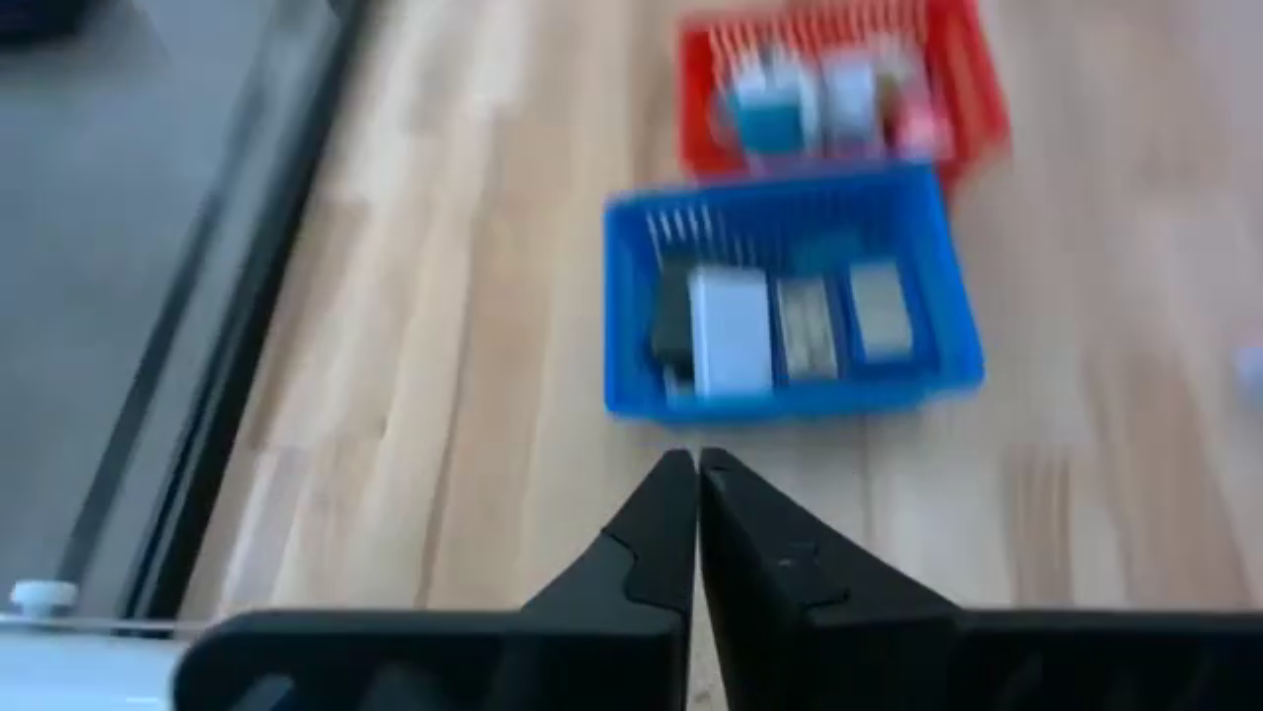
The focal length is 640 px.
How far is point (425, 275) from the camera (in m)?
0.396
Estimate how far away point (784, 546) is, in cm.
7.0
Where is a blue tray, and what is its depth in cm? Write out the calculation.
Location: (792, 226)
Endpoints: (606, 319), (960, 279)
Size in the image = √((960 − 606)² + (319 − 279)²) = 356 px
Actual size ≈ 15.6 cm
Depth = focal length × actual size ÷ size in the image = 640 × 15.6 ÷ 356 = 28.0 cm
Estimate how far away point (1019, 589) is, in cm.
26.4
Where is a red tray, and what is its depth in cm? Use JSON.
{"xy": [975, 111], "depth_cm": 32.4}
